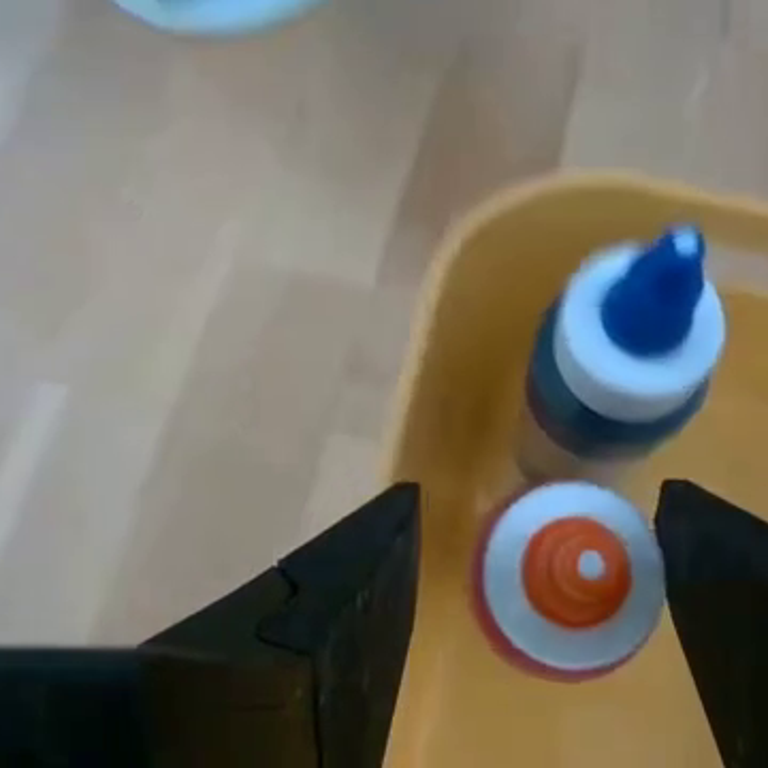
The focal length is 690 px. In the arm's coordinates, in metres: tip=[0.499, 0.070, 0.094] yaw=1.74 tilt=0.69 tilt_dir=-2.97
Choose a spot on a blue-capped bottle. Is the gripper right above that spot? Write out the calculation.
Blue-capped bottle: pixel (638, 355)
Spot straight below the gripper: (547, 511)
Error right in the image ≈ 0.015 m
Error up in the image ≈ 0.024 m
Image right, in the arm's axes = (cos(yaw), sin(yaw)) = (cos(1.74), sin(1.74)) = (-0.168, 0.986)
Image up, in the arm's axes = (-sin(yaw), cos(yaw)) = (-0.986, -0.168)
Move = error right × image right + error up × image up = 0.015 × (-0.168, 0.986) + 0.024 × (-0.986, -0.168) = (-0.026, 0.011) m
Goal = tip + move = (0.499, 0.070) + (-0.026, 0.011) = (0.473, 0.081) m
Distance to move = √((-0.026)² + 0.011²) = 0.028 m
Lined up (within 0.02 m)? 0.028 ≥ 0.02, so no
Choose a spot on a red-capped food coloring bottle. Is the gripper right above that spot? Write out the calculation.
Red-capped food coloring bottle: pixel (570, 581)
Spot straight below the gripper: (547, 511)
Error right in the image ≈ 0.002 m
Error up in the image ≈ -0.012 m
Image right, in the arm's axes = (cos(yaw), sin(yaw)) = (cos(1.74), sin(1.74)) = (-0.168, 0.986)
Image up, in the arm's axes = (-sin(yaw), cos(yaw)) = (-0.986, -0.168)
Move = error right × image right + error up × image up = 0.002 × (-0.168, 0.986) + (-0.012) × (-0.986, -0.168) = (0.011, 0.004) m
Goal = tip + move = (0.499, 0.070) + (0.011, 0.004) = (0.510, 0.074) m
Distance to move = √(0.011² + 0.004²) = 0.012 m
Lined up (within 0.02 m)? 0.012 < 0.02, so yes
